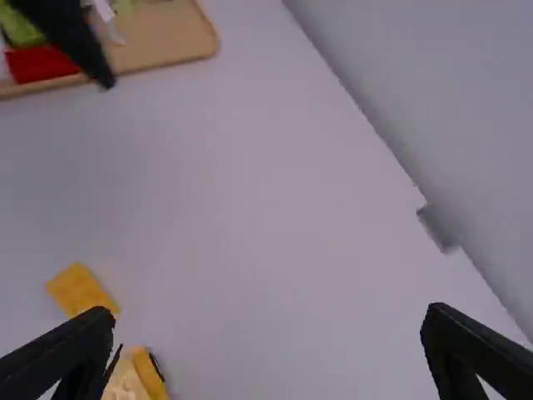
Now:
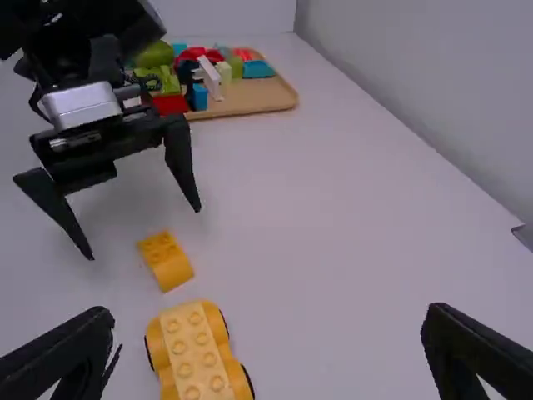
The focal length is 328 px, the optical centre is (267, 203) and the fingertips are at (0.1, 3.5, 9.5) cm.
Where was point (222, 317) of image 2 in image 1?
[153, 362]
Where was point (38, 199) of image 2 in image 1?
out of view
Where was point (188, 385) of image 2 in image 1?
out of view
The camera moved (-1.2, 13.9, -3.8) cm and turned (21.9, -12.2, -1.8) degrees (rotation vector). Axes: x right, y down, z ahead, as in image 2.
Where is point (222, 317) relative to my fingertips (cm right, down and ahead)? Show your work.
Same point in image 1: (153, 362)
Lens distortion: small
With the camera's turn undone = (153, 362) rotated by (-21.9, 12.2, 1.8) degrees = (196, 541)
Disparity in y = 541 - 317 = 224 px
Pixels from centre = 541 - 203 = 338 px
Depth = (focal length · move down - pixels from centre · move ahead) / disparity = (328 · 13.9 - 338 · (-3.8)) / 224 = (4559.2 - (-1284.4)) / 224 = 5843.6 / 224 = 26.1 cm
Right of the camera = (x - centre x) · depth / focal length = (222 - 267) · 26.1 / 328 = -3.6 cm
Down from the camera = (y - centre y) · depth / focal length = (317 - 203) · 26.1 / 328 = 9.1 cm
Offset = (right, down, depth) - fingertips = (-3.6, 9.1, 26.1) - (0.1, 3.5, 9.5) = (-3.7, 5.6, 16.6) cm
Is that point where the fingertips would close? no
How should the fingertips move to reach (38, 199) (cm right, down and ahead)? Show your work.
Same point in image 1: out of view, so can't triangulate
Depth by eye ≈ 23.9 cm
Right of the camera ≈ -16.9 cm
Down from the camera ≈ -0.3 cm
Offset = (right, down, depth) - fingertips = (-16.9, -0.3, 23.9) - (0.1, 3.5, 9.5) = (-17.0, -3.8, 14.4) cm
Is that point where the fingertips would close? no
